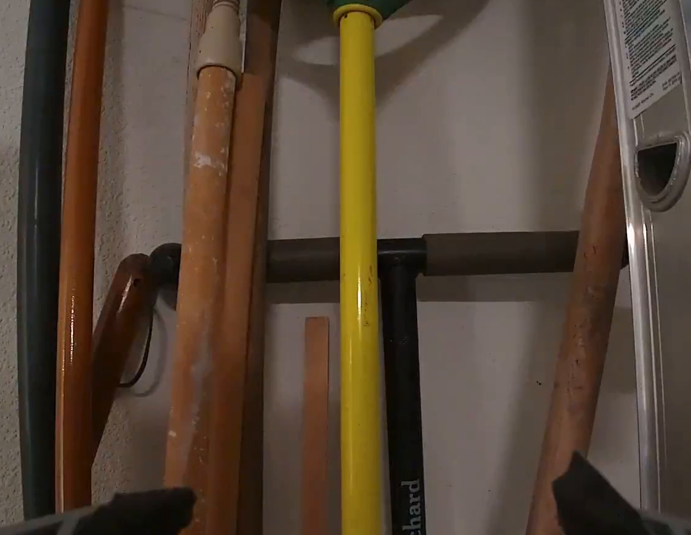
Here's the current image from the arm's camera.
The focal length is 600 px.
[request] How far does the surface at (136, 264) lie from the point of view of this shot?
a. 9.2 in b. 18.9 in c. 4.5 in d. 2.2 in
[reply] b. 18.9 in
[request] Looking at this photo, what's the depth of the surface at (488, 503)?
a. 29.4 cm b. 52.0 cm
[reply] b. 52.0 cm
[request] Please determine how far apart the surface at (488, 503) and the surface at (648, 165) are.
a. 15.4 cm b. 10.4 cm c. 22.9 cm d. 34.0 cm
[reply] d. 34.0 cm
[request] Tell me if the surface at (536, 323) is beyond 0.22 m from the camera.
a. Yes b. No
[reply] a. Yes
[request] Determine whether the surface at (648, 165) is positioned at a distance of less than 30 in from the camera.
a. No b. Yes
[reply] b. Yes
